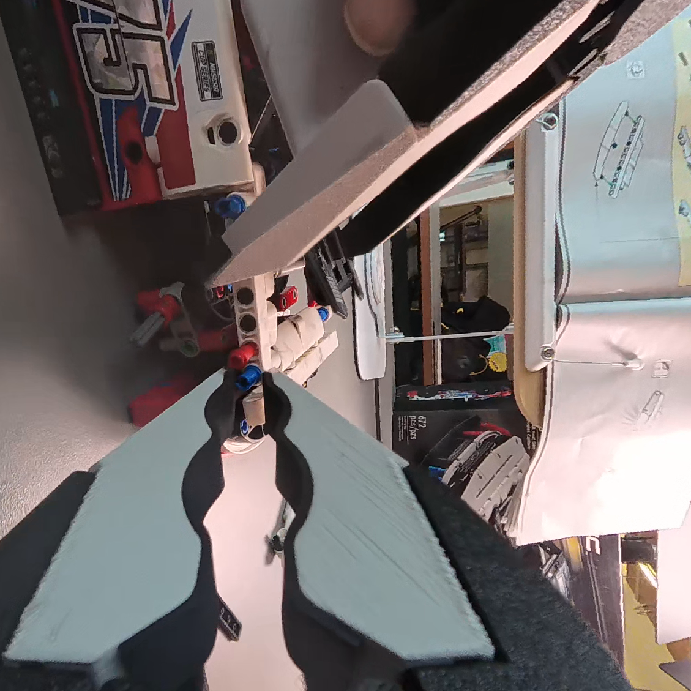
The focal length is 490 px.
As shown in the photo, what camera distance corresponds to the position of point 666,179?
0.508m

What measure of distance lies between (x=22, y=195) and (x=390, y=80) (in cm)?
8.8

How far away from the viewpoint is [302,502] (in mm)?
98

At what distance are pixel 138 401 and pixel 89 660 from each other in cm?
10.2

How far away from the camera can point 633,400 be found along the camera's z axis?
1.663 feet

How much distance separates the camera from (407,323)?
77.32 inches

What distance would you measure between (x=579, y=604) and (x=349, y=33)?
26.43 inches

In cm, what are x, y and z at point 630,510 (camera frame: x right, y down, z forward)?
(28.9, 17.9, 55.6)

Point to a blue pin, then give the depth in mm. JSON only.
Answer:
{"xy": [248, 377], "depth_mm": 141}

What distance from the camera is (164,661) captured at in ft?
0.195

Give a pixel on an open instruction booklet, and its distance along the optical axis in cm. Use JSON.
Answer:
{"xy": [658, 229], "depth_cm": 50.0}

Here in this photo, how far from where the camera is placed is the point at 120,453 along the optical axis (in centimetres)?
9.0

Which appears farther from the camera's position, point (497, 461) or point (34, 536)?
point (497, 461)

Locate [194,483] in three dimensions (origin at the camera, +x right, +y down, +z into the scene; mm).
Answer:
(-29, 27, 88)

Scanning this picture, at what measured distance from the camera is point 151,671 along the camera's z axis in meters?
0.058

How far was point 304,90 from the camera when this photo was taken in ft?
0.406

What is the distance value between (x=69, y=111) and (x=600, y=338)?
1.524 ft

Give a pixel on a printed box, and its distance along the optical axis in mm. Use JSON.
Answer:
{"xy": [124, 44], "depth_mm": 122}

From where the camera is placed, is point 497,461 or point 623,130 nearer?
point 623,130
